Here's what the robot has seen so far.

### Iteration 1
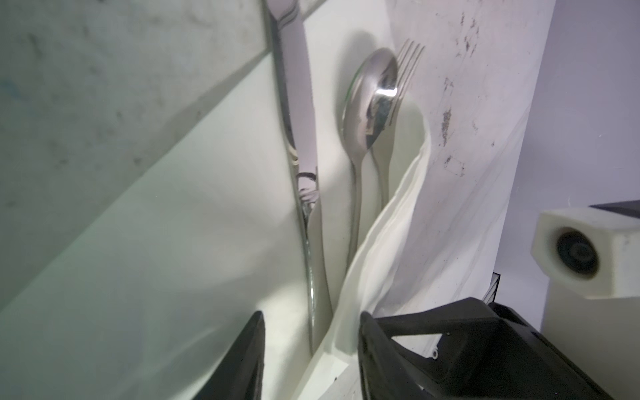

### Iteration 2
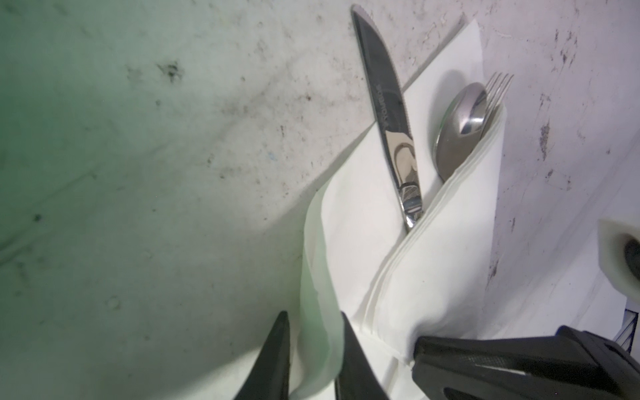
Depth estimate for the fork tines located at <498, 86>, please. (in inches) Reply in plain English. The fork tines located at <498, 86> is at a depth of 5.8 inches.
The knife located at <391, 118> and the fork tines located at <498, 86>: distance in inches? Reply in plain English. The knife located at <391, 118> and the fork tines located at <498, 86> are 3.7 inches apart.
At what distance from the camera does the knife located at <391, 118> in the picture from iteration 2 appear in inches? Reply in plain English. The range from the camera to the knife located at <391, 118> in the picture from iteration 2 is 4.4 inches.
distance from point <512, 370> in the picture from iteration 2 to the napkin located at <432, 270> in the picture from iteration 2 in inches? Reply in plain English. The actual distance between point <512, 370> in the picture from iteration 2 and the napkin located at <432, 270> in the picture from iteration 2 is close to 2.3 inches.
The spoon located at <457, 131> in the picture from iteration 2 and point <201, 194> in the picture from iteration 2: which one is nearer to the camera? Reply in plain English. Comparing the spoon located at <457, 131> in the picture from iteration 2 with point <201, 194> in the picture from iteration 2, the nearer to the camera is point <201, 194> in the picture from iteration 2.
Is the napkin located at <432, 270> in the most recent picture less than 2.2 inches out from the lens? no
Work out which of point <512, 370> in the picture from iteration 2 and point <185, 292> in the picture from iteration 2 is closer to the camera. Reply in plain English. Checking point <512, 370> in the picture from iteration 2 against point <185, 292> in the picture from iteration 2, the one with less depth is point <185, 292> in the picture from iteration 2.
